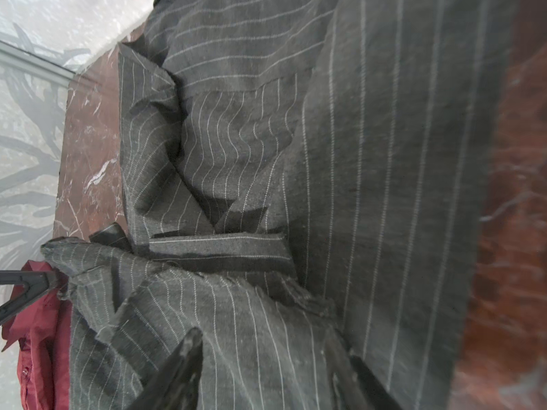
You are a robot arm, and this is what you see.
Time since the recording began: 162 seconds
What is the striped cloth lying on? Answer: A glossy marbled surface
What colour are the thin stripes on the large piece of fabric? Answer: The thin stripes are white or light grey.
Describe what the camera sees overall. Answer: A dark grey pinstriped piece of fabric, possibly a garment, lies crumpled and partly spread out on a glossy reddish-brown marbled surface. A bunched red cloth is at the lower left, and a pale area with grey leaf-like patterns is visible at the upper left. Dark gripper tips show at the bottom edge, and another dark tool tip reaches in from the left.
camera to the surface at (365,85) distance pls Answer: 9.9 cm.
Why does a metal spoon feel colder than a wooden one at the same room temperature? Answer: Metal conducts heat away from your hand faster than wood does.
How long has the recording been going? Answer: 162 seconds
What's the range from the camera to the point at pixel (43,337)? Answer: 31.3 cm.
